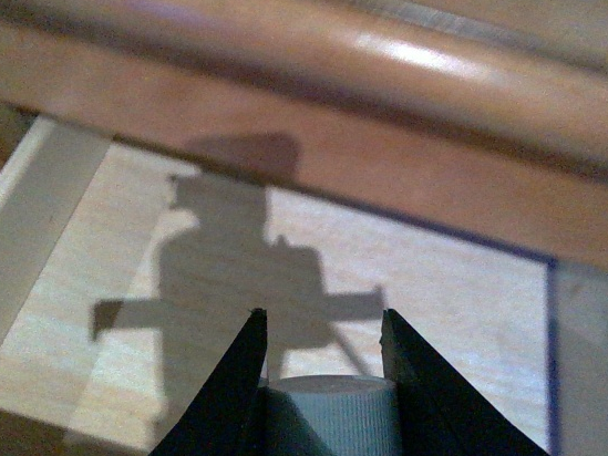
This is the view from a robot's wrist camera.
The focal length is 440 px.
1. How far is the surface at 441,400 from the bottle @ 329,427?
0.019 m
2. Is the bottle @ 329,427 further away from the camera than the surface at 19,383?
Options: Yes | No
No
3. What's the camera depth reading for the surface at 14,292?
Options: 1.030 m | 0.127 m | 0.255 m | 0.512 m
0.255 m
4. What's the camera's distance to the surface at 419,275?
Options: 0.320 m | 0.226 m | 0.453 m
0.320 m
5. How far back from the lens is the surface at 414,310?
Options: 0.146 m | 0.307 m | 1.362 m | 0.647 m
0.307 m
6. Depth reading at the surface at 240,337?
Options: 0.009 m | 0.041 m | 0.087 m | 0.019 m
0.087 m
